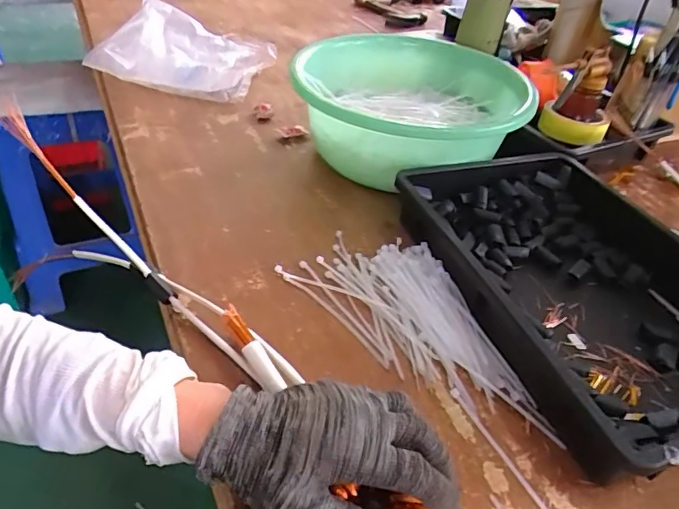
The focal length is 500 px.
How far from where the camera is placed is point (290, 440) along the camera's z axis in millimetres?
279

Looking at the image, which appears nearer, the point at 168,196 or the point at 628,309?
the point at 628,309

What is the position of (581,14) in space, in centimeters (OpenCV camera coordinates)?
(46.7, -46.4, 96.7)

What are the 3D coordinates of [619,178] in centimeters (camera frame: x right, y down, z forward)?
(40.9, -11.1, 73.2)

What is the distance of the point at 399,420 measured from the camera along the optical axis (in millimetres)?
304

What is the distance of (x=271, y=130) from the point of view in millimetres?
745

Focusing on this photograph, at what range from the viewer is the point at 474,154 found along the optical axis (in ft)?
1.933

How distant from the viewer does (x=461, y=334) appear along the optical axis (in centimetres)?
45.5

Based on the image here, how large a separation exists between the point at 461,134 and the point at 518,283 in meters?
0.170

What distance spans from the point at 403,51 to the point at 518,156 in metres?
0.256

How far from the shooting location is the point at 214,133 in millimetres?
730

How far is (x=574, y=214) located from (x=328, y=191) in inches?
11.90

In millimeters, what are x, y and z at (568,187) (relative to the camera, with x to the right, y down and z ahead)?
(279, -82, 612)

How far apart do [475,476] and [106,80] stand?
780 millimetres

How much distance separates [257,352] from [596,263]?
387mm

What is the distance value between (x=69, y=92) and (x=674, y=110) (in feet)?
4.228

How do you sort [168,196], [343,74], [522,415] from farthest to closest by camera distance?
[343,74]
[168,196]
[522,415]

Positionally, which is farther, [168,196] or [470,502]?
[168,196]

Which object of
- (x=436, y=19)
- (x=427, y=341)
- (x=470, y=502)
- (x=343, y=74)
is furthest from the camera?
(x=436, y=19)

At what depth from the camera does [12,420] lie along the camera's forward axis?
0.307 m

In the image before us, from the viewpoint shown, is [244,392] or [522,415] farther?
[522,415]

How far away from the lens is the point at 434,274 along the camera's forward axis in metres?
0.499

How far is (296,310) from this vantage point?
1.552 feet
